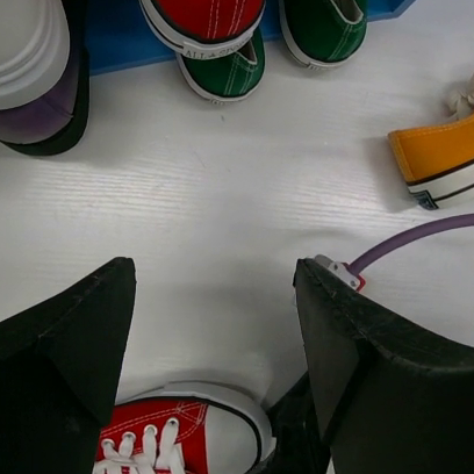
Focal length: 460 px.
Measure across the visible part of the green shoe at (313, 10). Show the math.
Actual size ≈ 6.7 cm
Edge pixels: (280, 14), (366, 4)
Size in pixels = √((366 − 280)² + (14 − 4)²) = 87 px
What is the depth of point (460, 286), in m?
0.404
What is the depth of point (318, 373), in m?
0.109
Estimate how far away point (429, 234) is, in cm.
40.2
